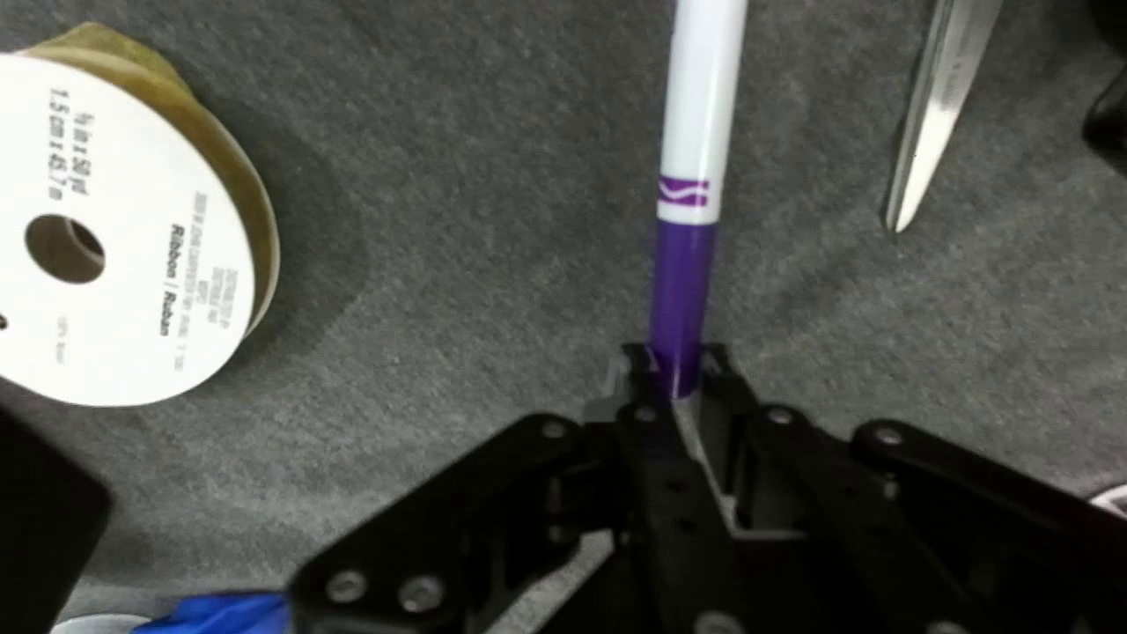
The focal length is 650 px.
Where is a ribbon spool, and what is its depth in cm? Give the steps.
Pixel: (138, 227)
Opposite edges: (139, 44), (139, 403)
Apparent span = 403 − 44 = 359 px
Real span ≈ 10.3 cm
Distance = focal length × real span / apparent span = 650 × 10.3 / 359 = 18.6 cm
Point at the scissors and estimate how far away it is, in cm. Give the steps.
Pixel: (940, 76)
Opposite edges: (909, 102), (957, 119)
Apparent span = √((957 − 909)² + (119 − 102)²) = 51 px
Real span ≈ 1.4 cm
Distance = focal length × real span / apparent span = 650 × 1.4 / 51 = 17.8 cm
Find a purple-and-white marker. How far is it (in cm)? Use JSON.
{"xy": [706, 49], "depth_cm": 12.9}
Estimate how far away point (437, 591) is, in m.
0.084
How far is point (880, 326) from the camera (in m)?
0.218
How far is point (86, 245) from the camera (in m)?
0.184
